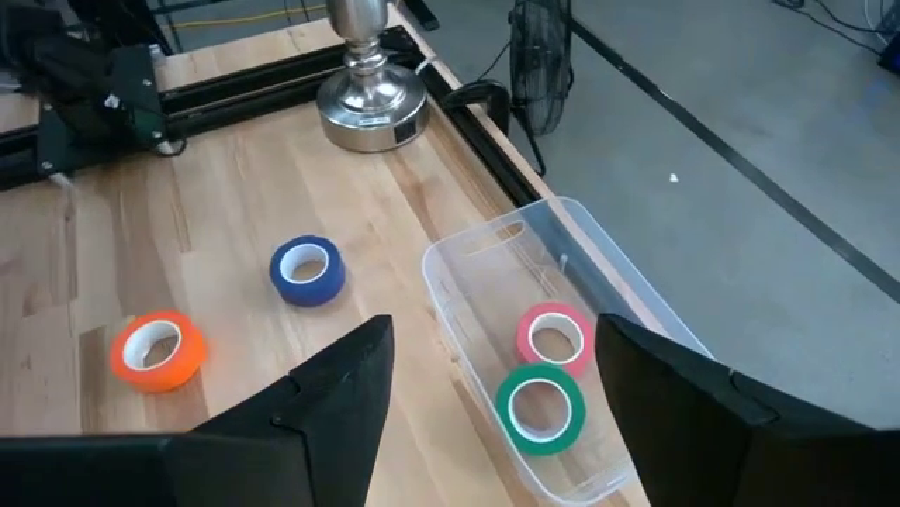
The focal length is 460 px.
Work out whether the green roll at (536, 442) or the blue roll at (314, 290) is the more distant one.

The blue roll.

The blue roll at (314, 290) width?

5.9 cm.

the green roll at (536, 442) how wide

5.7 cm.

Can you measure the blue roll at (314, 290) to the green roll at (536, 442)?

21.7 cm.

At what distance from the camera does the pink roll at (549, 316) appear?

36.4 cm.

